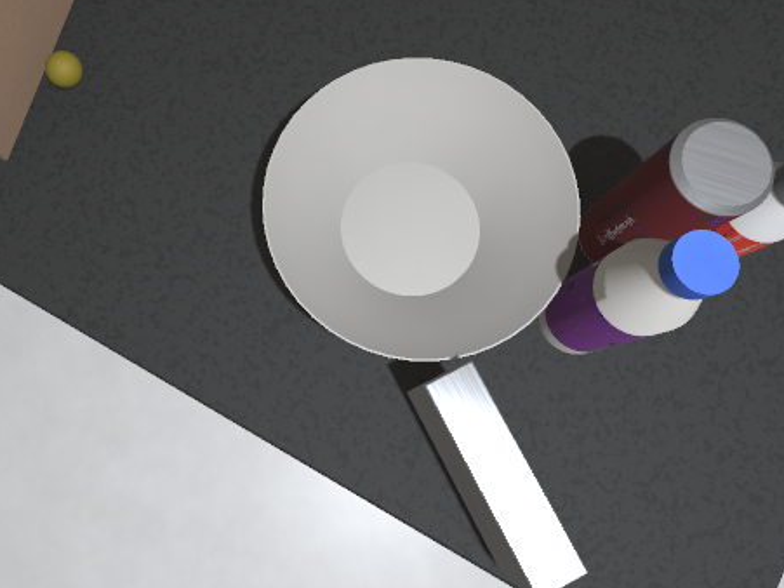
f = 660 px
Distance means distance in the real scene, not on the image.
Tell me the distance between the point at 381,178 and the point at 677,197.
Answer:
roughly 194 mm
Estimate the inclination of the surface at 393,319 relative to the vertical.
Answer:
roughly 43°
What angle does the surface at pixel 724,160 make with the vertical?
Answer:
roughly 90°
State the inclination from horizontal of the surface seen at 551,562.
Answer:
roughly 0°
